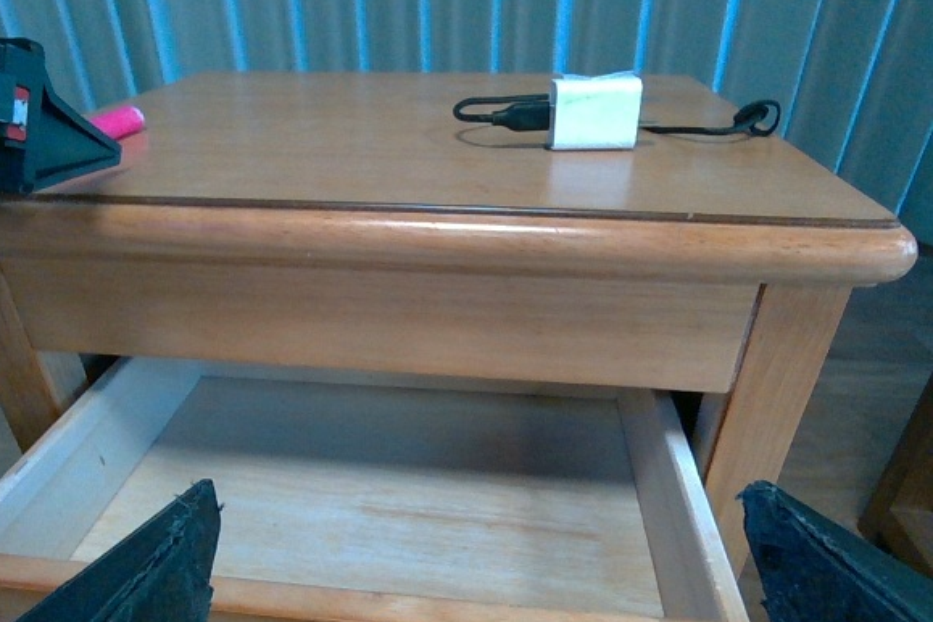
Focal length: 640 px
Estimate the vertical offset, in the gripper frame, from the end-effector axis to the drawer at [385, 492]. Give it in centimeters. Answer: 22.3 down
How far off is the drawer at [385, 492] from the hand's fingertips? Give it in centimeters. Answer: 33.4
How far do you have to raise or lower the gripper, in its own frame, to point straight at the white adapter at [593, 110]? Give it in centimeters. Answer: 0.9 up
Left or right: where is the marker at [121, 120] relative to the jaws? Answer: left
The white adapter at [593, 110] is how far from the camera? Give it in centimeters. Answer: 35.5
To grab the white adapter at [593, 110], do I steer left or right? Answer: right
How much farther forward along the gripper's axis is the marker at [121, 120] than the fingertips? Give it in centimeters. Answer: 35.8
